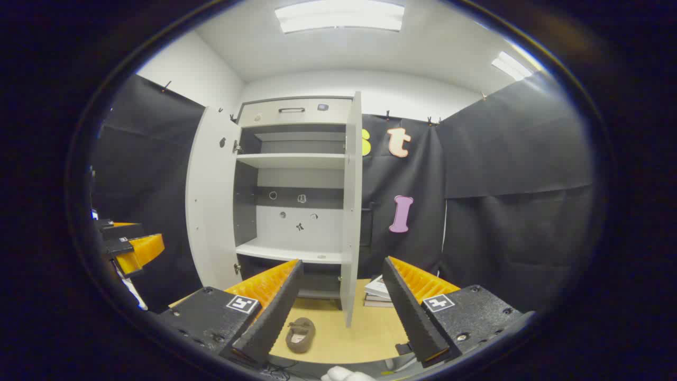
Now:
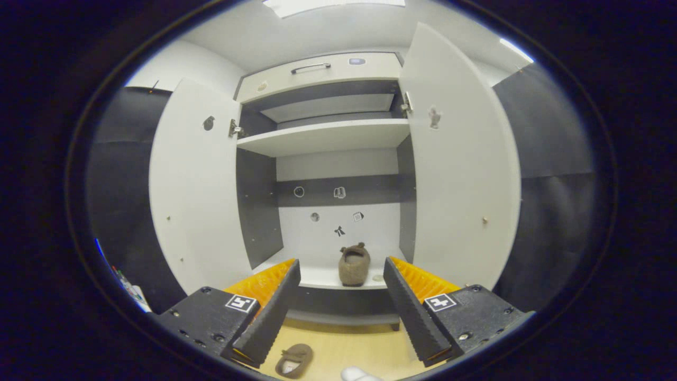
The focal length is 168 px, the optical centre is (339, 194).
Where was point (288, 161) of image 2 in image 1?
[267, 171]
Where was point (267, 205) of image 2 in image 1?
[248, 203]
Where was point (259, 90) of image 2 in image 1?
[255, 120]
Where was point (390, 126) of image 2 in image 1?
[335, 158]
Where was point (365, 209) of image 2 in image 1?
[319, 212]
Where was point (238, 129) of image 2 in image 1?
[238, 147]
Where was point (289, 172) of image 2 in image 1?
[267, 180]
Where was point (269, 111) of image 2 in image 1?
[259, 134]
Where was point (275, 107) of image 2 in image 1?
[264, 133]
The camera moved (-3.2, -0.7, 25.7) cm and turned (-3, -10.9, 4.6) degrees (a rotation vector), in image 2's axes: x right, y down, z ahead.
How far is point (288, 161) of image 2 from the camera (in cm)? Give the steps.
In image 1: (267, 171)
Lens distortion: too large to triangulate
Depth by eye ≈ 65.6 cm
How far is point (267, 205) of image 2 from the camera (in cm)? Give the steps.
In image 1: (248, 203)
Lens distortion: too large to triangulate
Depth by eye ≈ 58.1 cm
